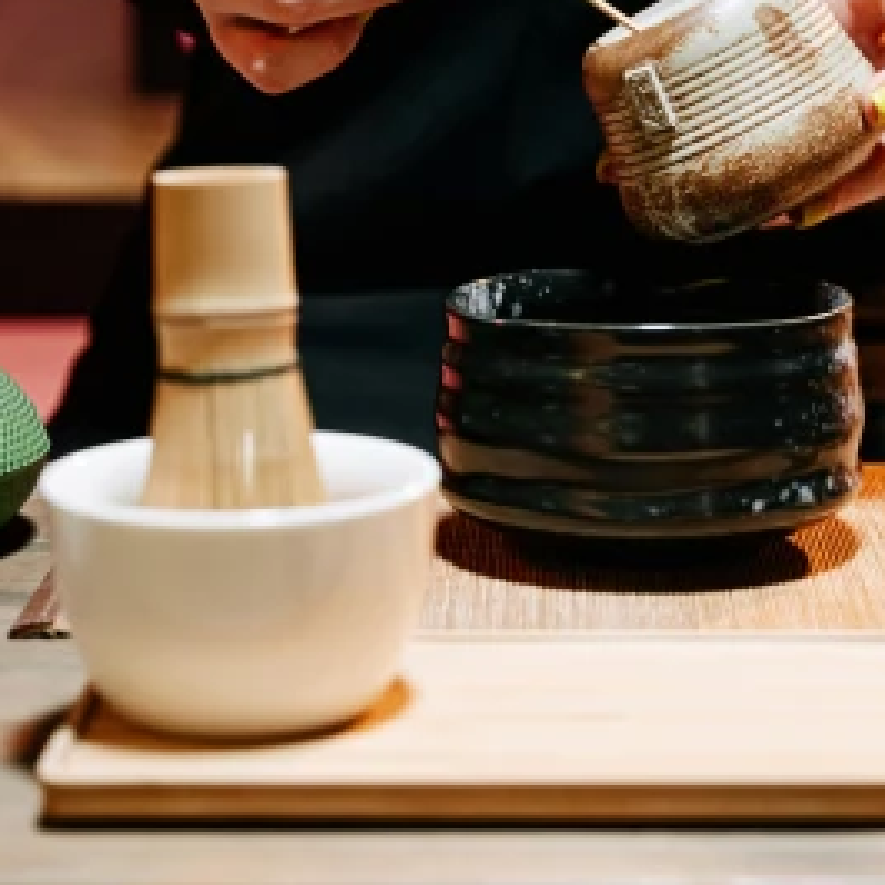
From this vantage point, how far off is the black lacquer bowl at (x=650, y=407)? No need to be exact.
1.2 m
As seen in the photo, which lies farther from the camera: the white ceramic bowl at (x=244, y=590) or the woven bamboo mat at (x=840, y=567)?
the woven bamboo mat
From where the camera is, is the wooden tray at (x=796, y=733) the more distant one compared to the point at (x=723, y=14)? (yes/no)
no
